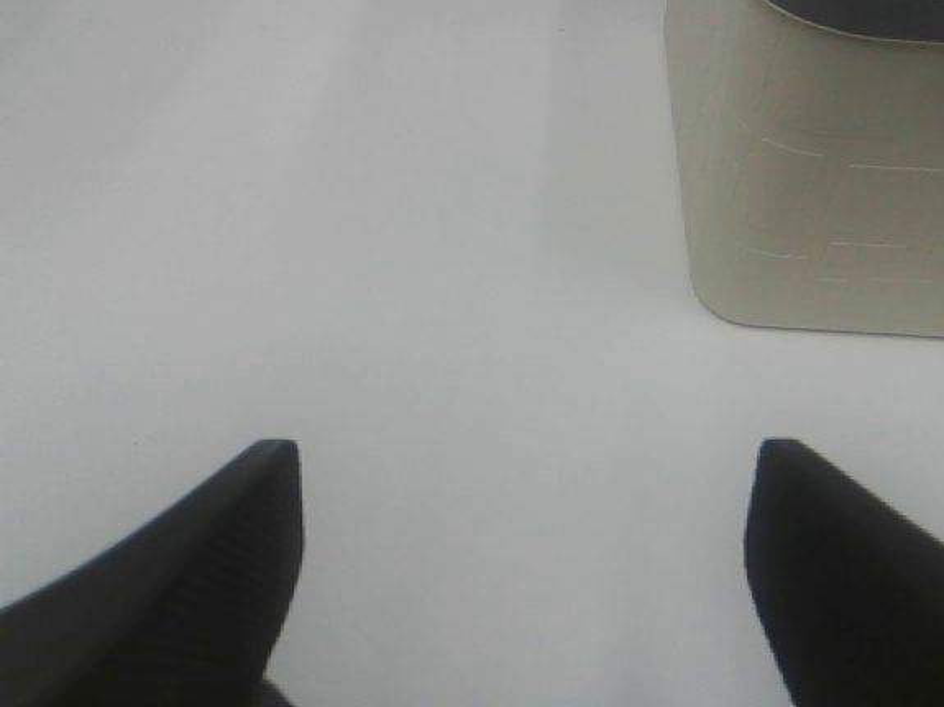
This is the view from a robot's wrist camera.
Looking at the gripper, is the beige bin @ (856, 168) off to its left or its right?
right
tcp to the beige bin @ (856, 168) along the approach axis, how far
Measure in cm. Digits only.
24.0
